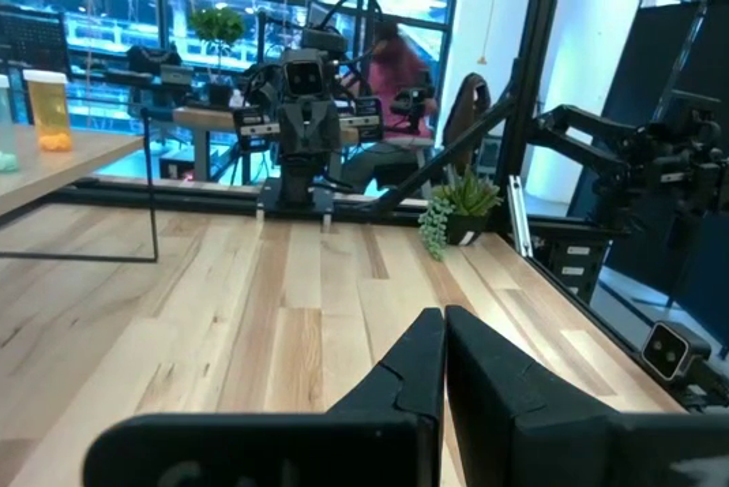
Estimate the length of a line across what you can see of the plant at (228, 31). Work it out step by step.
True size: about 19.0 cm
Edge pixels: (207, 43), (243, 23)
Apparent size = sqrt((243 - 207)^2 + (43 - 23)^2) = 41 px
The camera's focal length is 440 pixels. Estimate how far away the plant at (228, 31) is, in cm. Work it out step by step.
Depth = focal length * true size / apparent size = 440 * 19.0 / 41 = 203.9 cm
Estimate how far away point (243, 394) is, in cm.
34.3
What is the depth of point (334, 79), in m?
0.593
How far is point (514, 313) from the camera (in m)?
0.534
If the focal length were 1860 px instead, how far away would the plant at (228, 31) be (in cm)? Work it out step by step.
Depth = focal length * true size / apparent size = 1860 * 19.0 / 41 = 862.0 cm
